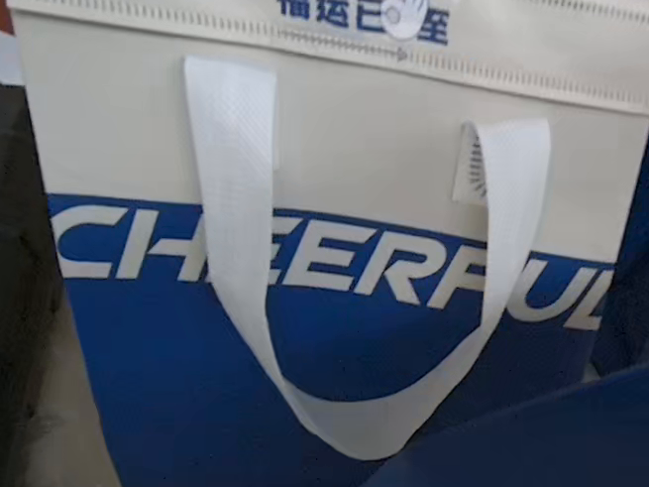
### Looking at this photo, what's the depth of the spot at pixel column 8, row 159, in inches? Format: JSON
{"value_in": 17.1}

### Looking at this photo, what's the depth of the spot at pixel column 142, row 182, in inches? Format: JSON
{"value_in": 9.9}

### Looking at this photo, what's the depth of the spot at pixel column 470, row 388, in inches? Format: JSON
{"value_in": 10.6}

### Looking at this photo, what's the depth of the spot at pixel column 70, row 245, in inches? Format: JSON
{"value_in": 10.4}

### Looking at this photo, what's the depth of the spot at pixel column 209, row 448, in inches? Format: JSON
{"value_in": 12.4}

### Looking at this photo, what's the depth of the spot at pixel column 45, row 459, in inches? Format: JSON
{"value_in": 15.8}

